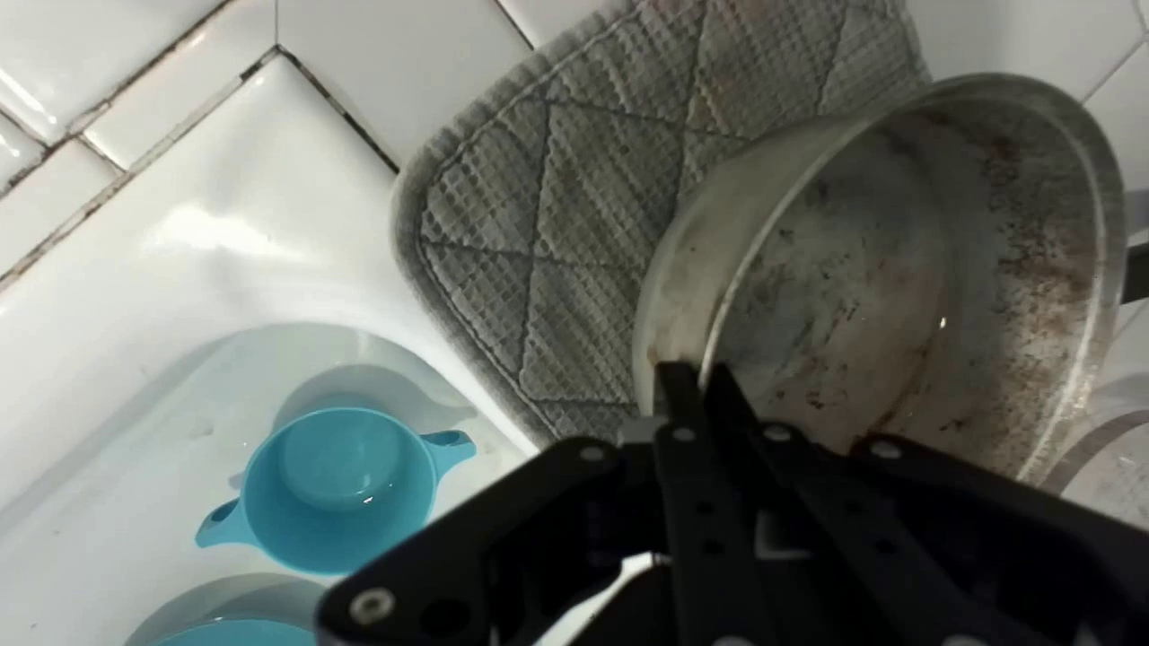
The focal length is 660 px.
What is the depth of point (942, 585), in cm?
7.9
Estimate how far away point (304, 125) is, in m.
0.19
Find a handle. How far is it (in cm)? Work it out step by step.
Pixel: (452, 447)
Edges: (431, 457), (473, 442)
Span in pixels = sqrt((473 - 431)^2 + (457 - 442)^2) = 45 px
Real span: about 2.4 cm
Distance = focal length * real span / span in pixels = 660 * 2.4 / 45 = 35.2 cm
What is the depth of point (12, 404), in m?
0.18
